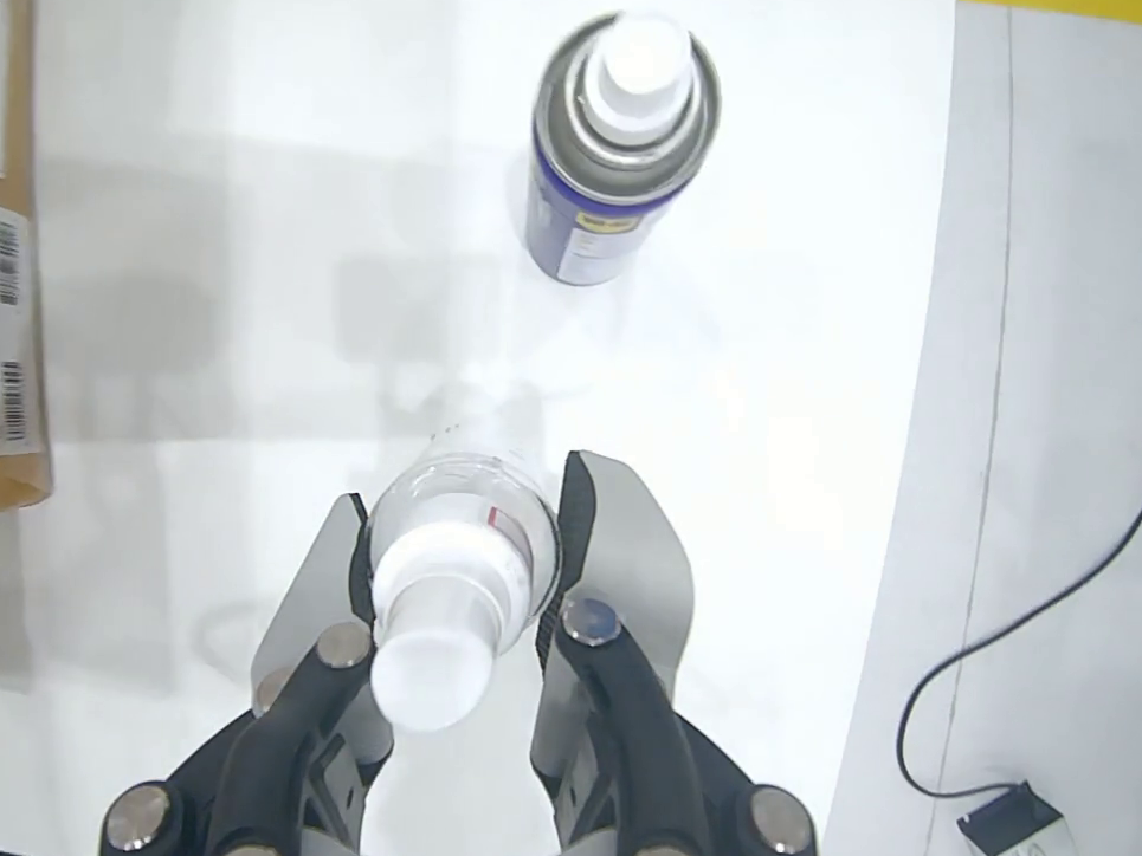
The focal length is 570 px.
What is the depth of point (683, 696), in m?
0.244
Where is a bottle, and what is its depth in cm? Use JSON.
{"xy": [462, 532], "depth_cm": 9.2}
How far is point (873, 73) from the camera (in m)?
0.203
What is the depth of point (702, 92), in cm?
12.6
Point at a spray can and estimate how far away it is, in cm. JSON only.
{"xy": [625, 111], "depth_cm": 11.8}
